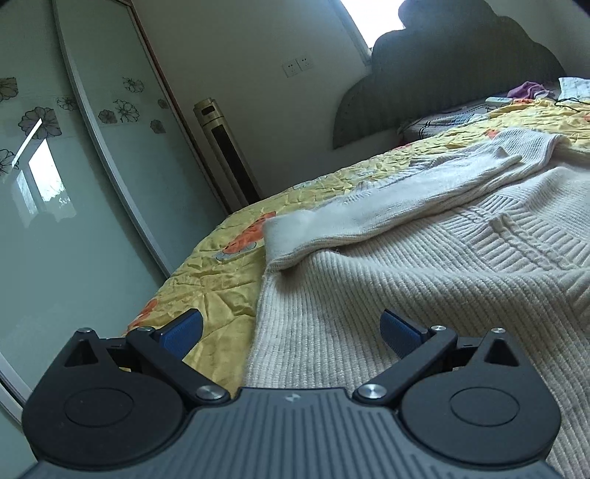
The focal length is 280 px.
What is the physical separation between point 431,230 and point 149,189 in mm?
1069

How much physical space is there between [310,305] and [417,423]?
0.612ft

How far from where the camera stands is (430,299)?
0.15 m

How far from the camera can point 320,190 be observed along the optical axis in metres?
0.65

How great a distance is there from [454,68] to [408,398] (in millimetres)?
1857

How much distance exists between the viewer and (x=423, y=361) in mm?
72

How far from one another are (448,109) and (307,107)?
846 mm

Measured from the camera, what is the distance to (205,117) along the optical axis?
49.78 inches

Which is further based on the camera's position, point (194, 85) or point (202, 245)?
point (194, 85)

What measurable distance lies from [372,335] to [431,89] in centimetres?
166.4

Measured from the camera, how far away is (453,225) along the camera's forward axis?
239 millimetres

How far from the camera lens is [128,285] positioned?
78.6 centimetres

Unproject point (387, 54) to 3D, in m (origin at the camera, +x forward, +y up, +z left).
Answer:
(1.227, 1.082, -0.543)

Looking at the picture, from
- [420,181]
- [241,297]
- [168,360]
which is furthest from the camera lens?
[420,181]

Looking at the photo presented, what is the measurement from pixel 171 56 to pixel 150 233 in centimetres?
123.7

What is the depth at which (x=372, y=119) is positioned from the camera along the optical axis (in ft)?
4.58

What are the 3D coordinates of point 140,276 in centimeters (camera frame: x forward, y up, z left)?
(85.6, -11.1, 52.4)

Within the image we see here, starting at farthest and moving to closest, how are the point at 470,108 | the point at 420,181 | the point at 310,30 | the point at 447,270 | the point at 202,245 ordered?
1. the point at 310,30
2. the point at 470,108
3. the point at 202,245
4. the point at 420,181
5. the point at 447,270

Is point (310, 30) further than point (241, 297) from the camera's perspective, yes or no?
Yes

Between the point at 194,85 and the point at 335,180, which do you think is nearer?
the point at 335,180

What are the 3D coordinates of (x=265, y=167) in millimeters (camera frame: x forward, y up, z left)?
(1559, 451, 150)

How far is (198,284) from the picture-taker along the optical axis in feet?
1.37

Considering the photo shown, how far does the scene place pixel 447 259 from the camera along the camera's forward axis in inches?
7.79
